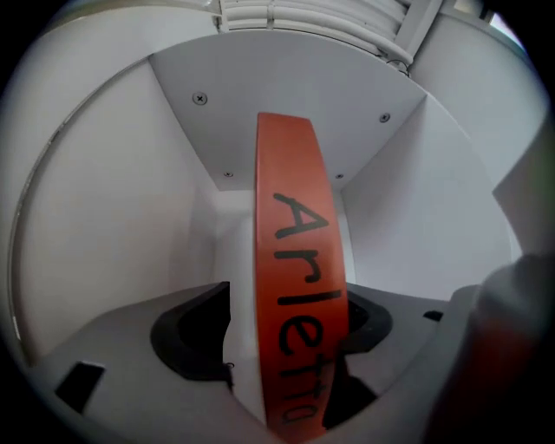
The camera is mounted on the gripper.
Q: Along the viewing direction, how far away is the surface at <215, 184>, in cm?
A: 21.1 cm
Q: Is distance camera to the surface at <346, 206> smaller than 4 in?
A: nope
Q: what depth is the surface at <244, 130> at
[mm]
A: 124 mm
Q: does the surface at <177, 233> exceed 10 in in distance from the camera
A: nope
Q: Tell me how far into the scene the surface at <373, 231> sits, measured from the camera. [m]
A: 0.188 m
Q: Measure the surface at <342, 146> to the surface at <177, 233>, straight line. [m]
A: 0.214 m
